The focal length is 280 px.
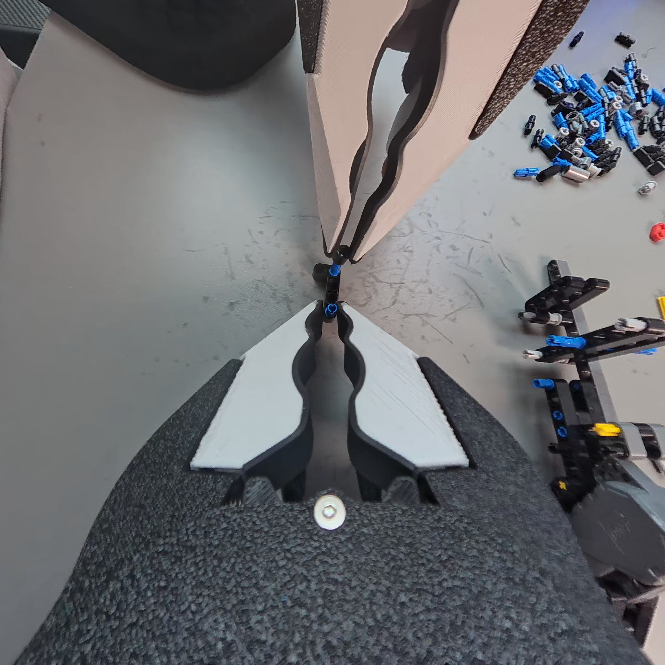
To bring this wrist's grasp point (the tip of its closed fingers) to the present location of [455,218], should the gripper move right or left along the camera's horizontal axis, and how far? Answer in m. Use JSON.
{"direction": "right", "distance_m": 0.082}

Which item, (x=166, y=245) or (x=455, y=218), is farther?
(x=455, y=218)

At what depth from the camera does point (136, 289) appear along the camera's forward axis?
0.14m

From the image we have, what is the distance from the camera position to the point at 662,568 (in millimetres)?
101

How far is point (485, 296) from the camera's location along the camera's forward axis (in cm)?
17.5

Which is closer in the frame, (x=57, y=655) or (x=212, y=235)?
(x=57, y=655)

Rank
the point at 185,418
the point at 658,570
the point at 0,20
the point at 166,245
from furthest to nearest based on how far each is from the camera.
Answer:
the point at 0,20
the point at 166,245
the point at 658,570
the point at 185,418

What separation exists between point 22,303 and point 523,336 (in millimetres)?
270

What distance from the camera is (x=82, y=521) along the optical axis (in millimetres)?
118

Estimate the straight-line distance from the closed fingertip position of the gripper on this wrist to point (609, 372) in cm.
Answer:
18.0

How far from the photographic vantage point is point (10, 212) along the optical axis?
14.3 centimetres

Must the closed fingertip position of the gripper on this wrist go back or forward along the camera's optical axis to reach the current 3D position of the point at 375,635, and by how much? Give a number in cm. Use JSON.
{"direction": "back", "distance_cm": 11.4}

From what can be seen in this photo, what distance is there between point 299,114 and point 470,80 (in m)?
0.13

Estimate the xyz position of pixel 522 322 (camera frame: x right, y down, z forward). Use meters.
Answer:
(0.119, -0.006, 0.174)

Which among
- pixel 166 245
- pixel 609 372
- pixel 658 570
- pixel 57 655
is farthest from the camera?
pixel 609 372

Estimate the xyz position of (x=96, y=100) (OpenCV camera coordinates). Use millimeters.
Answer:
(-140, -137, 165)

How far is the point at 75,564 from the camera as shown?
11.1cm

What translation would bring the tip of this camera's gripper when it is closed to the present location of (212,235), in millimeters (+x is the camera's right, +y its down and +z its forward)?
(-68, -40, 4)

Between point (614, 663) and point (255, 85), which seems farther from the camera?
point (255, 85)

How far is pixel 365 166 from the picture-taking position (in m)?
0.18

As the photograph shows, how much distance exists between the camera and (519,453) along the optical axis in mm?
66

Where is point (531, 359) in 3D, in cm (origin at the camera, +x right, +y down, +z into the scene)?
(12.1, 1.6, 16.9)

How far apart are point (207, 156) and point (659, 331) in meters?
0.24

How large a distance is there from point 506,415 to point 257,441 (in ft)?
0.49

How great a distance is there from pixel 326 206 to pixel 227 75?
139 millimetres

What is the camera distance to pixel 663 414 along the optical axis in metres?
0.17

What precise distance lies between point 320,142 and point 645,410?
24.1 centimetres
